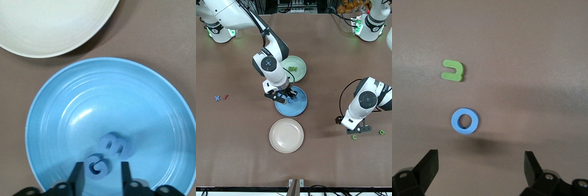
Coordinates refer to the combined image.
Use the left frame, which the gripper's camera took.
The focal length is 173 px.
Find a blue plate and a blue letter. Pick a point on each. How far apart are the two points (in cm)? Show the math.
Blue plate: at (37, 115), depth: about 20.8 cm
Blue letter: at (99, 165), depth: about 20.7 cm
Offset in the image plane: about 9.6 cm
Depth offset = 20.8 - 20.7 = 0.1 cm
Distance = sqrt(offset in the image plane^2 + depth offset^2) = sqrt(9.6^2 + 0.1^2) = 9.6 cm
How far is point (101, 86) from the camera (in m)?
0.202
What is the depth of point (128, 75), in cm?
19.0
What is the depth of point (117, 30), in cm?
19.7
